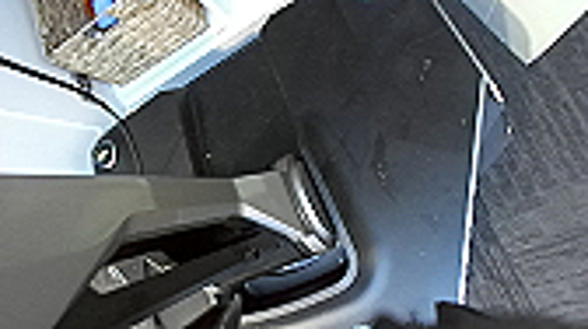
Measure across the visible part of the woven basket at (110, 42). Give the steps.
Actual size ≈ 31.1 cm
Endpoints: (47, 42), (183, 42)
Size in pixels = 183 - 47 = 136 px
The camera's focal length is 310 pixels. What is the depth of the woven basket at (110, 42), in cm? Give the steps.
Depth = focal length × actual size / size in pixels = 310 × 31.1 / 136 = 70.9 cm
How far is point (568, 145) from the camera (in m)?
0.553
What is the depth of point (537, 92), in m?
0.576
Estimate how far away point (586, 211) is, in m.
0.538
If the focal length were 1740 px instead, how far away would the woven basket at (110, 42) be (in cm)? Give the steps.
Depth = focal length × actual size / size in pixels = 1740 × 31.1 / 136 = 397.9 cm
